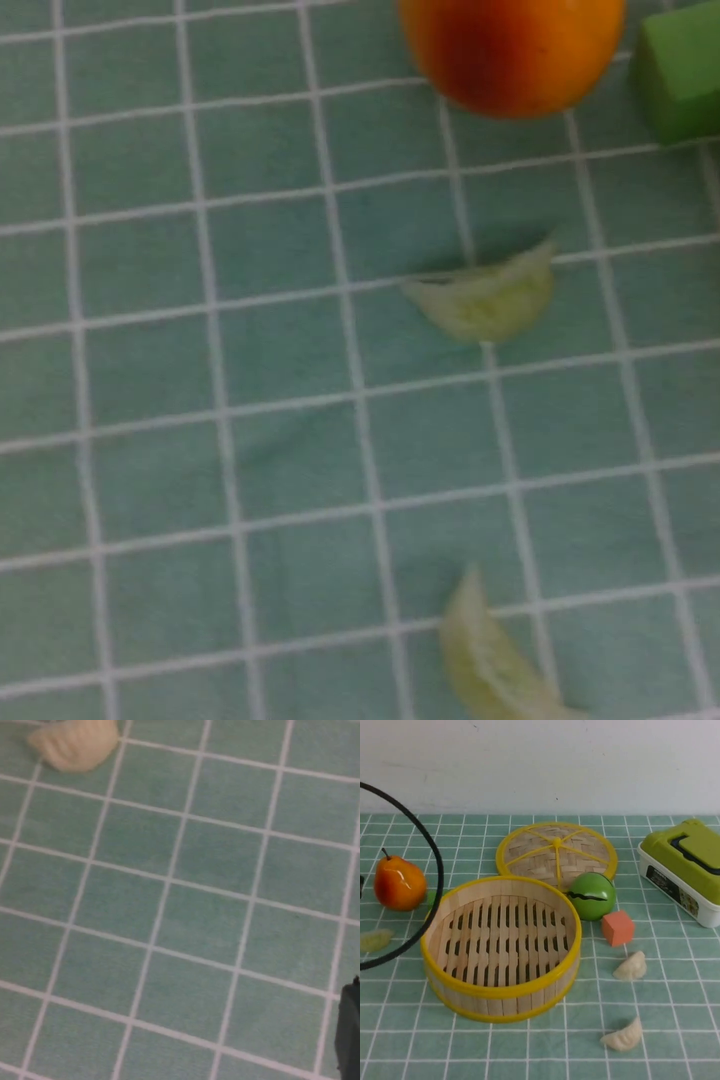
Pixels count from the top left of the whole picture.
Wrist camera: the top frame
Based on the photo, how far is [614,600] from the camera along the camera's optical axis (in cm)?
29.2

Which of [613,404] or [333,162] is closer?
[613,404]

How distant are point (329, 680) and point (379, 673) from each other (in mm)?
16

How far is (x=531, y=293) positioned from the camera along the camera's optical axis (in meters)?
0.317

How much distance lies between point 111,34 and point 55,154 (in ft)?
0.184

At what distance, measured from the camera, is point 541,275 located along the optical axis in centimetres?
31.7

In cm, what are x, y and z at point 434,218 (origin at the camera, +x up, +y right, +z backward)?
(5.3, 2.8, -34.1)

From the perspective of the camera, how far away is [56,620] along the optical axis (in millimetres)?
316

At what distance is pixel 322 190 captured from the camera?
349 mm

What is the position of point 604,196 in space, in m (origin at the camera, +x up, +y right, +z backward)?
(0.062, 0.093, -0.336)

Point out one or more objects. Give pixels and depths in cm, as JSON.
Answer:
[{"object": "small green cube", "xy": [697, 64], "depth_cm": 31.2}]

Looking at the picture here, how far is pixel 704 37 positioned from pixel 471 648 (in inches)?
9.05

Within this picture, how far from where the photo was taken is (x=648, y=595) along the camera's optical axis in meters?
0.291

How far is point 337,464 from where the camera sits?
318 mm

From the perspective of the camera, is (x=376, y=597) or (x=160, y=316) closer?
(x=376, y=597)

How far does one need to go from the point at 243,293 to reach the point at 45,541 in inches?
4.26

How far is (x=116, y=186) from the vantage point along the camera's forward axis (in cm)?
35.9
